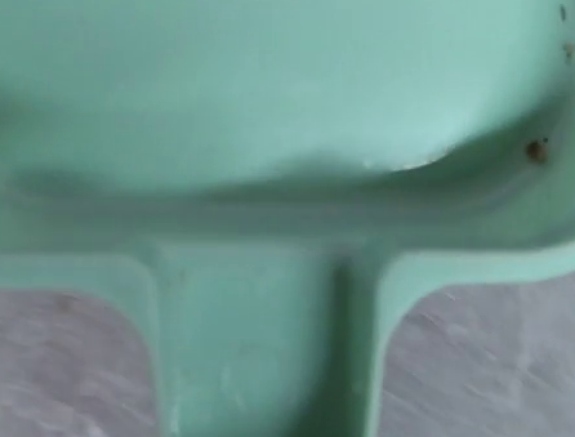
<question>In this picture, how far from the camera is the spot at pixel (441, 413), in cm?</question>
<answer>36.8 centimetres</answer>
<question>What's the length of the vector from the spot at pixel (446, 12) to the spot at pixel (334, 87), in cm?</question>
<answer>2.4 centimetres</answer>
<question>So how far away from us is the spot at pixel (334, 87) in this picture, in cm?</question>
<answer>8.3 centimetres</answer>
